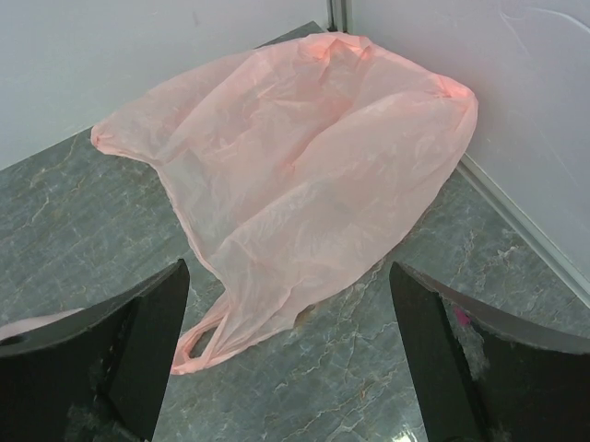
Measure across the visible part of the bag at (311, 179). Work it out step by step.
Physical span: about 31.6 cm
Edges: (182, 224), (475, 123)
Span in pixels = sqrt((475 - 182)^2 + (224 - 123)^2) = 310 px
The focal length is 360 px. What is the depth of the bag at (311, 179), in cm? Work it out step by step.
Distance from the camera = focal length * physical span / span in pixels = 360 * 31.6 / 310 = 36.7 cm
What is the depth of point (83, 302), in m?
0.417
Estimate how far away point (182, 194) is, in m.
0.403
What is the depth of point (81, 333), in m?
0.079
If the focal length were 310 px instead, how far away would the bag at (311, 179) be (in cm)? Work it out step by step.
Distance from the camera = focal length * physical span / span in pixels = 310 * 31.6 / 310 = 31.6 cm
